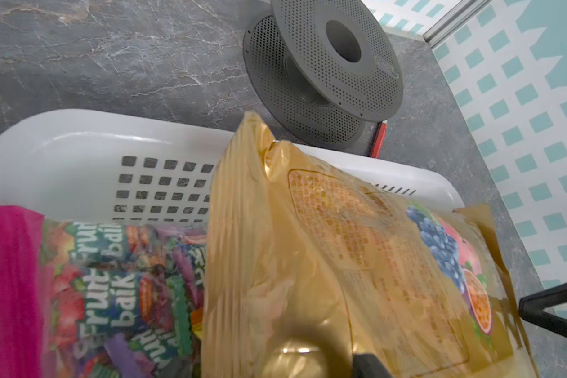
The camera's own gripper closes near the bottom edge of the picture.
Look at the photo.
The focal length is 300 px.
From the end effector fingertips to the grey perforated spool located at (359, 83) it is 314 mm.
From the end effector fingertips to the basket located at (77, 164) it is 123 mm.
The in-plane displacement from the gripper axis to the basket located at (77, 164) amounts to 91 mm to the left and 40 mm up.
